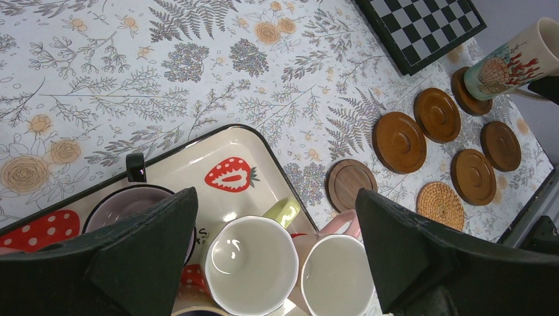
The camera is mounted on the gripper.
| the point at column 279, row 236 range from camera | 0.262 m |
| the point at column 209, row 126 distance from lens | 0.375 m |
| measured depth of the point at column 464, row 287 | 0.065 m |
| 3D dist the point at column 209, row 126 to the point at column 217, row 147 | 0.032 m |
| estimated 3D distance, the point at column 525, row 270 to the point at column 336, row 210 | 0.372 m |
| distance from camera to the point at column 525, row 270 | 0.050 m |
